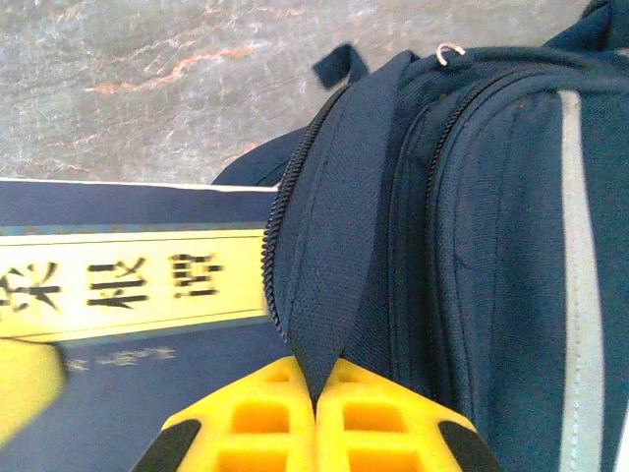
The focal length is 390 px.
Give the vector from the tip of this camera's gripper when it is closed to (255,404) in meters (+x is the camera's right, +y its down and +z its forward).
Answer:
(-0.012, -0.003, -0.023)

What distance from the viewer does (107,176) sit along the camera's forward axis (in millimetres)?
374

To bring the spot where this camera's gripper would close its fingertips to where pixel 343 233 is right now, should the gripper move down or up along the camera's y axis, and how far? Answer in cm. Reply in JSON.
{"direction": "up", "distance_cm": 3.5}

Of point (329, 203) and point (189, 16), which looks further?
point (189, 16)

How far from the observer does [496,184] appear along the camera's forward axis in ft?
0.429

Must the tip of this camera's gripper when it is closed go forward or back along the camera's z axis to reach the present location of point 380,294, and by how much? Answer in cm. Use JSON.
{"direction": "forward", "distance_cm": 3.2}

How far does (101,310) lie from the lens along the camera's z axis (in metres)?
0.115

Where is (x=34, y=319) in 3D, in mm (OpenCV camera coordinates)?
(-81, 25, 109)

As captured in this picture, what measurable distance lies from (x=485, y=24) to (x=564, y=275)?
0.306 metres

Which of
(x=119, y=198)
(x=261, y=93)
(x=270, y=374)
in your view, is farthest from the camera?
(x=261, y=93)

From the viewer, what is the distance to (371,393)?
0.073 metres

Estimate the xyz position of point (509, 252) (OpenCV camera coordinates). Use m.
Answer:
(0.064, 0.007, 0.128)

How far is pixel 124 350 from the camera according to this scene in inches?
4.68

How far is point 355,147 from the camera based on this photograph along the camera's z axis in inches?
3.68

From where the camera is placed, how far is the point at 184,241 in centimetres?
11.7

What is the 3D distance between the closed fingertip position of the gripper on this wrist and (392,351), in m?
0.039

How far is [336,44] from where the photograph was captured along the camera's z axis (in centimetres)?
35.8

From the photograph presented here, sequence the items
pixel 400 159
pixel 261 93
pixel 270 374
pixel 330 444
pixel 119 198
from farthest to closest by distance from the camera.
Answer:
pixel 261 93 → pixel 400 159 → pixel 119 198 → pixel 270 374 → pixel 330 444

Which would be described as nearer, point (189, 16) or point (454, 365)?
point (454, 365)

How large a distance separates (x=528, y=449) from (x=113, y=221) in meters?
0.146

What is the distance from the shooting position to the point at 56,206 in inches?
4.22

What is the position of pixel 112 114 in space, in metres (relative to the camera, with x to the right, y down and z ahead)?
(-0.204, -0.117, 0.378)

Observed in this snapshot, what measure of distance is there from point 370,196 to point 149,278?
72 millimetres

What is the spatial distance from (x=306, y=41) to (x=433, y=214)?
0.976 feet

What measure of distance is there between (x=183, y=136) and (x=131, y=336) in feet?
0.947

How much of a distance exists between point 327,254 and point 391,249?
53 millimetres

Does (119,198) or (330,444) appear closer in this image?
(330,444)
